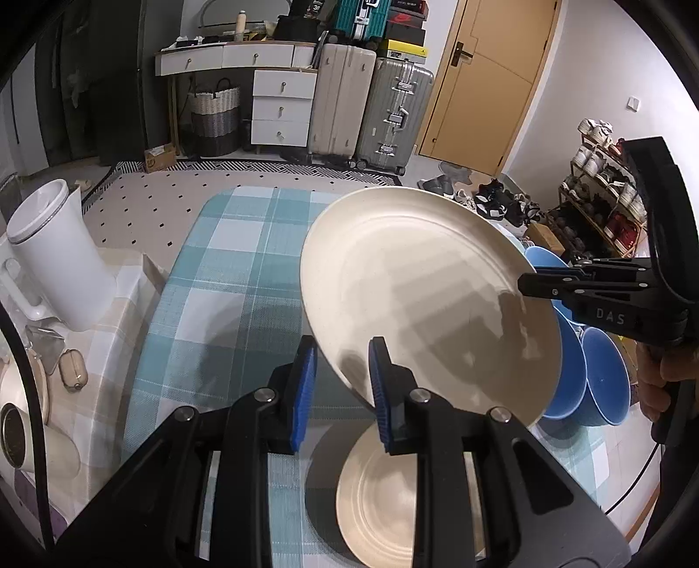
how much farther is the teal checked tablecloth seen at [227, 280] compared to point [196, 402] 13.0 cm behind.
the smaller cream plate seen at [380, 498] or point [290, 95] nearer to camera The smaller cream plate seen at [380, 498] is in front.
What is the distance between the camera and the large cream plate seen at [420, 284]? I'd estimate 18.9 cm.
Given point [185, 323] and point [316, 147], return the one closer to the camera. Closer: point [185, 323]
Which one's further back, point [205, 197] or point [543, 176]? Probably point [543, 176].
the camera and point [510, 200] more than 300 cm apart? Nope
